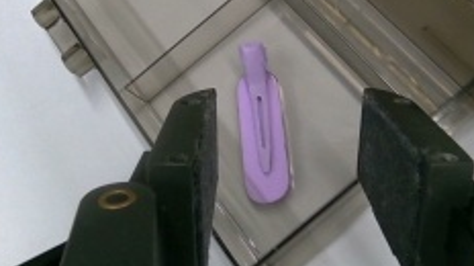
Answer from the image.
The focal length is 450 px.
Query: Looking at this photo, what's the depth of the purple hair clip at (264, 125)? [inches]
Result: Around 5.8 in
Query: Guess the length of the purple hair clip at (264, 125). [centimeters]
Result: Around 5.5 cm
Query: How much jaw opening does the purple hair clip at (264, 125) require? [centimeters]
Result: Around 1.5 cm
